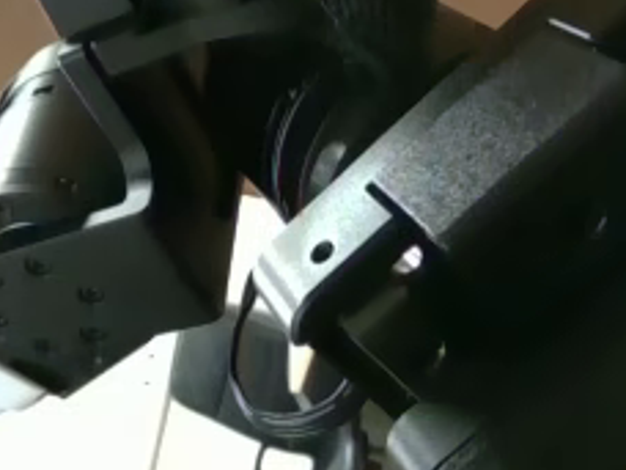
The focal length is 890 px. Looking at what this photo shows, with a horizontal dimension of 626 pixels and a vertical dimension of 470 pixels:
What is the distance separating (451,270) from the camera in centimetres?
10.0

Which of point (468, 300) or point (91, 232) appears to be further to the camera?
point (91, 232)

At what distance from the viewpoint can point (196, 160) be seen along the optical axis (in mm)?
195

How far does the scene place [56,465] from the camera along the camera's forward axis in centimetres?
323.0

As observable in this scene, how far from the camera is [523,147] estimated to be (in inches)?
3.89

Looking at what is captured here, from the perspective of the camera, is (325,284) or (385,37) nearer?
(325,284)

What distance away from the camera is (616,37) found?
0.330 feet

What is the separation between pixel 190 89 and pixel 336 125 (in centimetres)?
4.6

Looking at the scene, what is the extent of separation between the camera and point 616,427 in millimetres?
99

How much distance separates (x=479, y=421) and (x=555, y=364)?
0.40 inches

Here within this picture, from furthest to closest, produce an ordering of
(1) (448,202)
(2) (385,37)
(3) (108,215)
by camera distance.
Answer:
(3) (108,215)
(2) (385,37)
(1) (448,202)

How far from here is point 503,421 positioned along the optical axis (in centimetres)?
9.9

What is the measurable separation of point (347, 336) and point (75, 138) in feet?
0.351

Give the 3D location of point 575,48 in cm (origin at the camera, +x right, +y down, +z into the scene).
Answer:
(2.8, -2.0, 10.2)

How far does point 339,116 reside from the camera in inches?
6.51

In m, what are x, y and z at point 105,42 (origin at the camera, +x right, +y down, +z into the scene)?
(-0.042, -0.039, 0.173)

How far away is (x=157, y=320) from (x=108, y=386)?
2.968 m

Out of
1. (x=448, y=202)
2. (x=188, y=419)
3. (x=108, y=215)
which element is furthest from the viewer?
(x=188, y=419)

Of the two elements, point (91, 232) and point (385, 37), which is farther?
point (91, 232)

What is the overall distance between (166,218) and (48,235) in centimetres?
2.7

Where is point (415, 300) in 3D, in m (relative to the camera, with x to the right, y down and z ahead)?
(0.011, 0.007, 0.106)

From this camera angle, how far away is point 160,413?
121.96 inches
